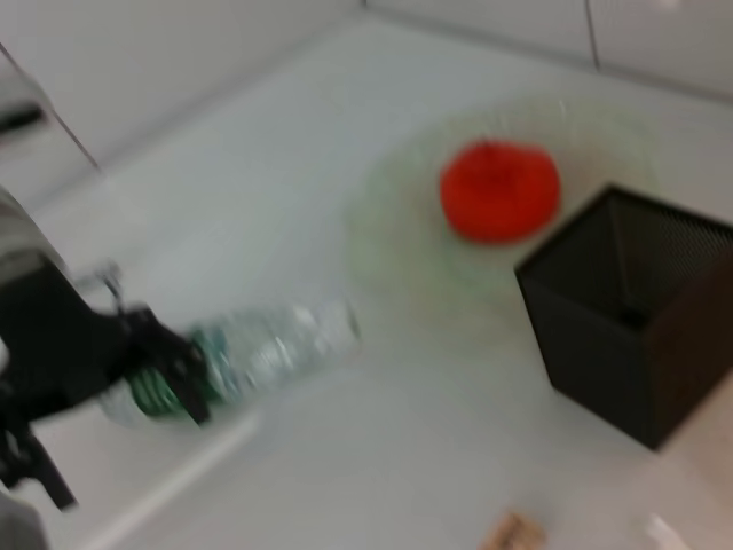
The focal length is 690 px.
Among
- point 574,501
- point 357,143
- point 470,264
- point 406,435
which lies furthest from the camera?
point 357,143

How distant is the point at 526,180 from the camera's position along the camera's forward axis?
478 millimetres

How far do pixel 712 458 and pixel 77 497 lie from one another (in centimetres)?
40.0

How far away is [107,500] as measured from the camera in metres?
0.470

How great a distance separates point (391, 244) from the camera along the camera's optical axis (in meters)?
0.523

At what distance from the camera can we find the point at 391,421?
1.412ft

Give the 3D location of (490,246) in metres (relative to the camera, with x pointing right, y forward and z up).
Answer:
(0.085, 0.505, 0.022)

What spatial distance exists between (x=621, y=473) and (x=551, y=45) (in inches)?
17.49

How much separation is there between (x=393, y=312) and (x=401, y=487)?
5.58 inches

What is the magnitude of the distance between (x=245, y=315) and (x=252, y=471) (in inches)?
4.03

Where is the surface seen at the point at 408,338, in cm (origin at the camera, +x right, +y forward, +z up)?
(2.3, 47.6, -4.3)

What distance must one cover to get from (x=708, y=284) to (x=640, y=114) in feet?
0.992

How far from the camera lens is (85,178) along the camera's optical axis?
0.856 meters

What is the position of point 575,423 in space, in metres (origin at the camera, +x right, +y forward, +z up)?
(0.111, 0.386, -0.081)

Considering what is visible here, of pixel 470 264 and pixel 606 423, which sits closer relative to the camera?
pixel 606 423

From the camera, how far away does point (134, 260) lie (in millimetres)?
679

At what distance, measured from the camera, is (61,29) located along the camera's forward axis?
764mm

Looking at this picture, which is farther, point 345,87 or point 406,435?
point 345,87

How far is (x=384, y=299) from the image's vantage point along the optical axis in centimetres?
51.4

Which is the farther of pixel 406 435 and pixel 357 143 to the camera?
pixel 357 143

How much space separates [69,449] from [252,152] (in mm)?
369

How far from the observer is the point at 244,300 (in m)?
0.573

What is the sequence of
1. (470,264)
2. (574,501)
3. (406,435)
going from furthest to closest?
(470,264) > (406,435) > (574,501)
